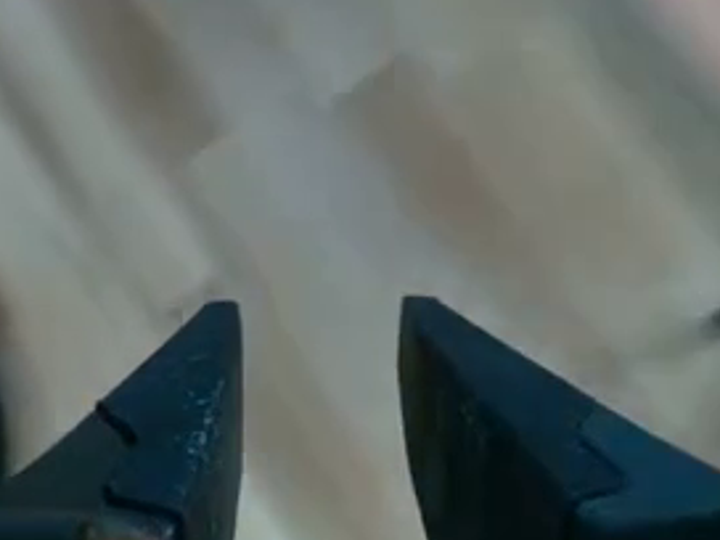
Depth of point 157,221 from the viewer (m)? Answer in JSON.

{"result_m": 0.390}

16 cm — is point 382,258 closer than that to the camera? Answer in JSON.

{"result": false}

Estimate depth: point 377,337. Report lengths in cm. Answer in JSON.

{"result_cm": 38.5}

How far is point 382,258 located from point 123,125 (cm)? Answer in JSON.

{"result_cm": 13.4}

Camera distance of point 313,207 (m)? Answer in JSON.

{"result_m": 0.380}

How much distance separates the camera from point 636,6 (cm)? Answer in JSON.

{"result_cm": 35.1}

